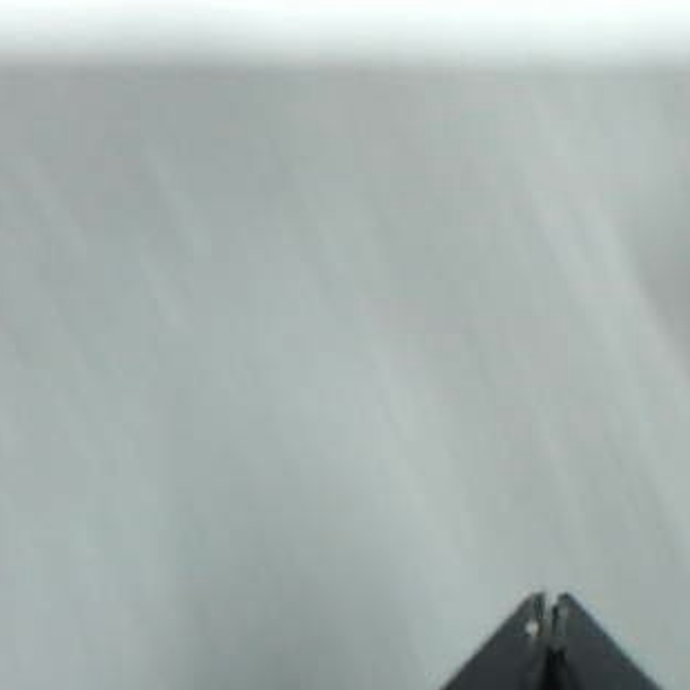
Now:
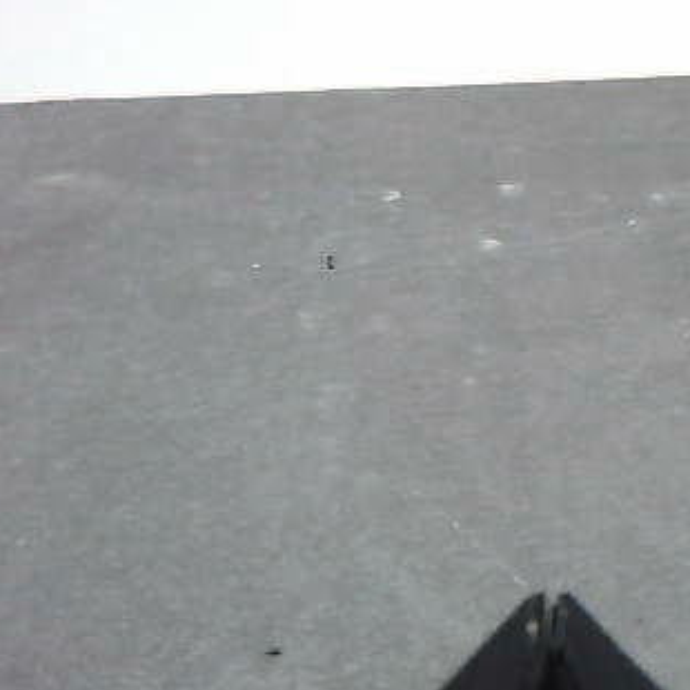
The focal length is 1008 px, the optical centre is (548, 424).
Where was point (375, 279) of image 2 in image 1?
[34, 328]
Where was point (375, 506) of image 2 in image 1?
[50, 606]
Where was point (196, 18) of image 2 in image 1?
out of view
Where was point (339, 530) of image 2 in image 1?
[21, 635]
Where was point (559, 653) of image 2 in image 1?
on the gripper
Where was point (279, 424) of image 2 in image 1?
out of view
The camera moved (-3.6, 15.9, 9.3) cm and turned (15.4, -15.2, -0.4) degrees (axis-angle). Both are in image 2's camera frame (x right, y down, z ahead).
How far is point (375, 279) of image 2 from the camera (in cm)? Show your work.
Same point in image 1: (34, 328)
Lens distortion: small
With the camera's turn undone = (34, 328) rotated by (-15.4, 15.2, 0.4) degrees = (335, 596)
Shift in y = 596 − 279 = 317 px
Pixels from centre = 596 − 424 = 172 px
Depth = (focal length × move down − pixels from centre × move ahead) / shift = (1008 × 15.9 − 172 × 9.3) / 317 = (16027.2 − 1599.6) / 317 = 14427.6 / 317 = 45.5 cm
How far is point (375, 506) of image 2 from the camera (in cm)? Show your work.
Same point in image 1: (50, 606)
Lens distortion: small
With the camera's turn undone = (50, 606) rotated by (-15.4, 15.2, 0.4) degrees = (322, 874)
Shift in y = 874 − 506 = 368 px
Pixels from centre = 874 − 424 = 450 px
Depth = (focal length × move down − pixels from centre × move ahead) / shift = (1008 × 15.9 − 450 × 9.3) / 368 = (16027.2 − 4185) / 368 = 11842.2 / 368 = 32.2 cm
